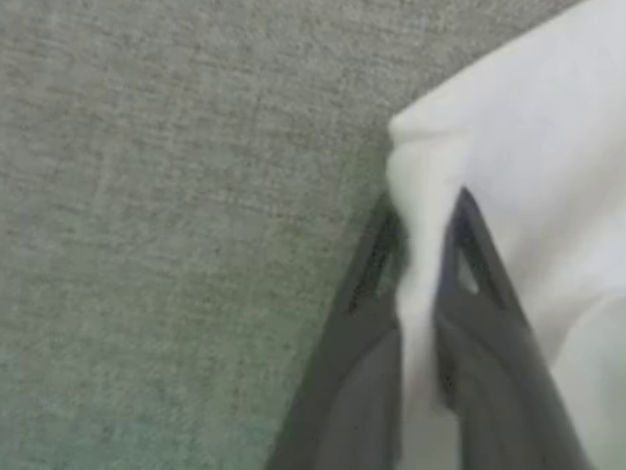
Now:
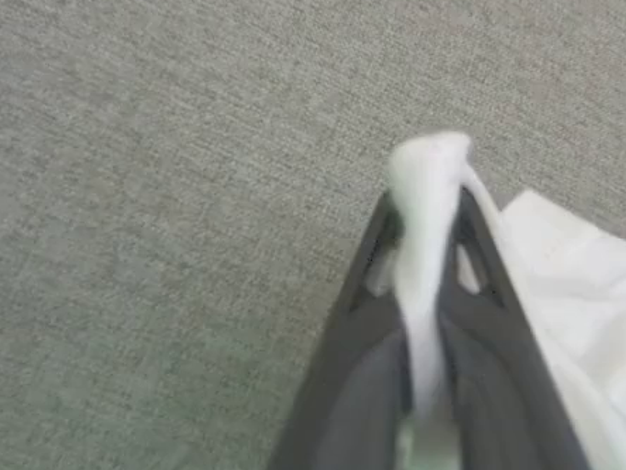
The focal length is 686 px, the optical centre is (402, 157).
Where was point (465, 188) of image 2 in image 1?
on the gripper
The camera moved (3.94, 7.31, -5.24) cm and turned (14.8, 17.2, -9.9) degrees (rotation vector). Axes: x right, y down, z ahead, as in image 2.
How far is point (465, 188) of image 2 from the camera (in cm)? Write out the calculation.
Match in image 1: it moves with the camera, so can't triangulate
Depth ≈ 9.5 cm
